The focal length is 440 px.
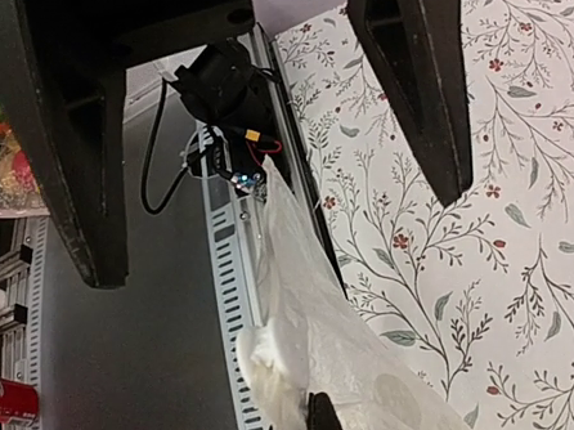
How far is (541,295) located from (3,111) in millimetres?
393

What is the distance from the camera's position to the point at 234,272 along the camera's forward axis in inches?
19.11

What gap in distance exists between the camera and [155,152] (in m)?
0.636

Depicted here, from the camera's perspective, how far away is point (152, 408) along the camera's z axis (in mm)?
455

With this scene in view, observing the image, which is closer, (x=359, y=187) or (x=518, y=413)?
(x=518, y=413)

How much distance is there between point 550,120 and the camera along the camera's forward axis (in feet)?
1.284

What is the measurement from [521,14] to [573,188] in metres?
0.250

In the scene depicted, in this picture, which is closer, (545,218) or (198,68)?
(545,218)

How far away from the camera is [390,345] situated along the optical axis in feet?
1.244

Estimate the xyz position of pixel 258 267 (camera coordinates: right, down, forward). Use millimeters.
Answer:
(-31, 57, 475)

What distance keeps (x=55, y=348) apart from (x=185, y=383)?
9.92 inches

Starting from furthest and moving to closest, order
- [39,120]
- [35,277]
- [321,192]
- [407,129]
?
[35,277]
[321,192]
[407,129]
[39,120]

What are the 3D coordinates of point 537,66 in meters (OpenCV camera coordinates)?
(0.285, -0.165, 0.422)

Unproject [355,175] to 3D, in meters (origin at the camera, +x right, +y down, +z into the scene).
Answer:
(0.074, -0.042, 0.470)

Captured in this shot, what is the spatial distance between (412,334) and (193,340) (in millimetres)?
239

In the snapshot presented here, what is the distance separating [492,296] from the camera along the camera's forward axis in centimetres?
35.5

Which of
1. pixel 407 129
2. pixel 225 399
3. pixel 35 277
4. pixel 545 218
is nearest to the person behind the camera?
pixel 407 129

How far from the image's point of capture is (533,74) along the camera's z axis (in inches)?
16.52

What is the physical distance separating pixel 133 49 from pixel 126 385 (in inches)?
18.41

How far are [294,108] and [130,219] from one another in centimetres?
27.7

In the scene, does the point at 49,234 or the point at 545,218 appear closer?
the point at 545,218

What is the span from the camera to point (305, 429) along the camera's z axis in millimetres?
79

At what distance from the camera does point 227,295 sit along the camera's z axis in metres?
0.476
